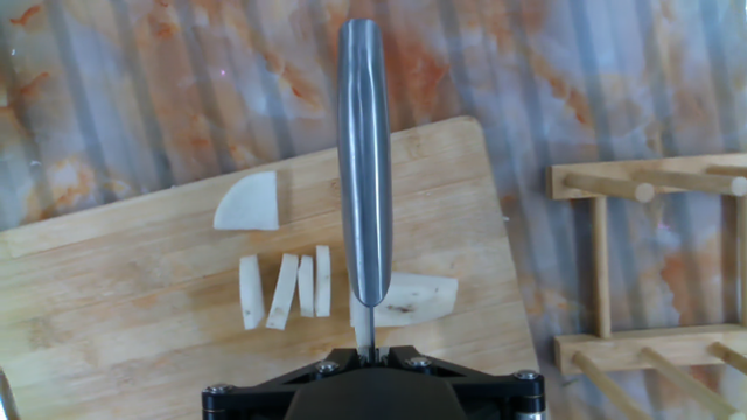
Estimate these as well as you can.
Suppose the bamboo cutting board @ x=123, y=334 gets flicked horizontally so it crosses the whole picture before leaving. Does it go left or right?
right
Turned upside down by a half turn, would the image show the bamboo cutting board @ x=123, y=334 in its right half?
yes
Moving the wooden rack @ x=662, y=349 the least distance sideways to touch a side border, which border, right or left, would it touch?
right
